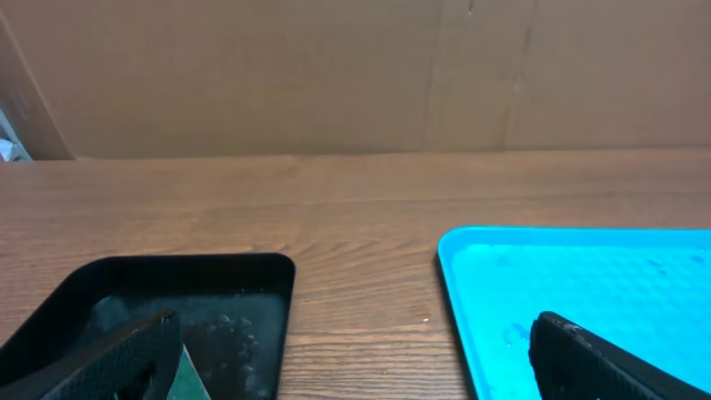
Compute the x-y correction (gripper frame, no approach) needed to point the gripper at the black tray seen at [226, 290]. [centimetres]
11.9 centimetres to the left, 14.7 centimetres down
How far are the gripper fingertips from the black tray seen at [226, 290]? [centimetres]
26.7 centimetres
